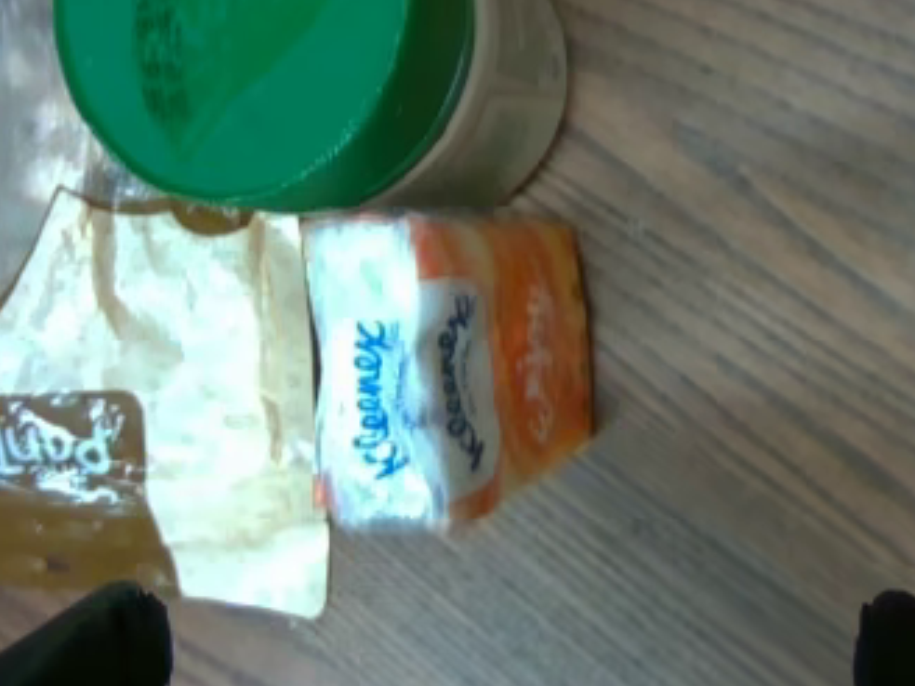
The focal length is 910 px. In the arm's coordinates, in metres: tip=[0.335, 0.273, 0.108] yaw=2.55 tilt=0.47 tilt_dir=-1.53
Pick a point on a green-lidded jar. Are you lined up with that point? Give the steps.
Green-lidded jar: at (311, 46)
Going straight down, the gripper lands at: (679, 428)
Error right in the image ≈ -0.044 m
Error up in the image ≈ 0.071 m
Image right, in the arm's axes = (cos(yaw), sin(yaw)) = (cos(2.55), sin(2.55)) = (-0.830, 0.558)
Image up, in the arm's axes = (-sin(yaw), cos(yaw)) = (-0.558, -0.830)
Move = error right × image right + error up × image up = -0.044 × (-0.830, 0.558) + 0.071 × (-0.558, -0.830) = (-0.003, -0.083) m
Goal = tip + move = (0.335, 0.273) + (-0.003, -0.083) = (0.332, 0.190) m
Distance to move = √((-0.003)² + (-0.083)²) = 0.083 m
Lined up (within 0.02 m)? 0.083 ≥ 0.02, so no
